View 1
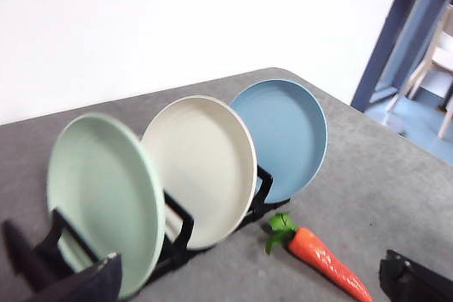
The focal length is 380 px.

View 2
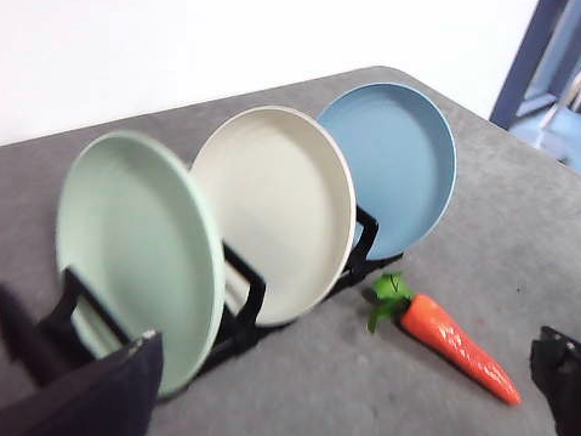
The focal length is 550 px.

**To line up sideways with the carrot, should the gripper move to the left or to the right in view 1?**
right

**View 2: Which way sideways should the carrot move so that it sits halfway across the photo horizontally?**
left

